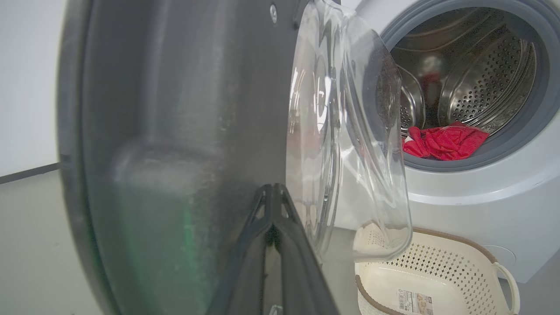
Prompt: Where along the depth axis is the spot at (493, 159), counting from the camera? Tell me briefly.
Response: From the lens, the spot at (493, 159) is about 41.3 cm away.

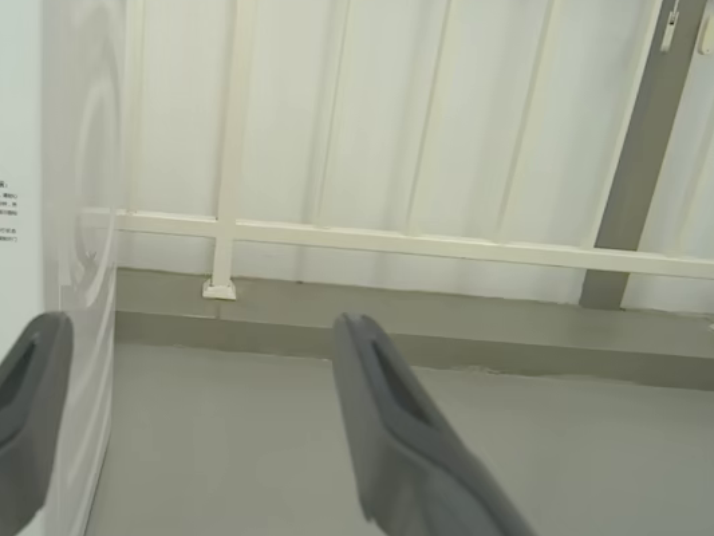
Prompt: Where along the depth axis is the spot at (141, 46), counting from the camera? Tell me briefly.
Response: From the lens, the spot at (141, 46) is about 138.7 cm away.

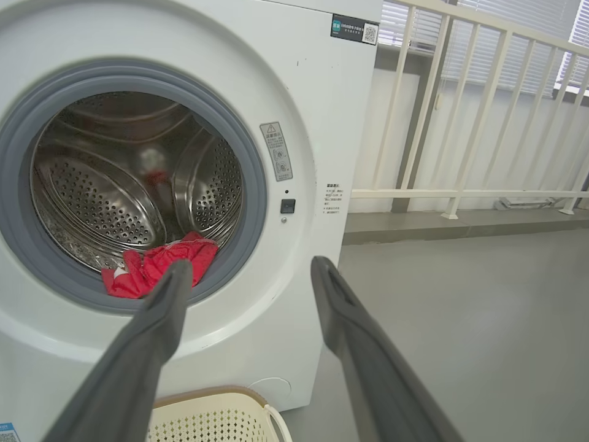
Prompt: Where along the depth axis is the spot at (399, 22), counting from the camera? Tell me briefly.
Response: From the lens, the spot at (399, 22) is about 144.4 cm away.

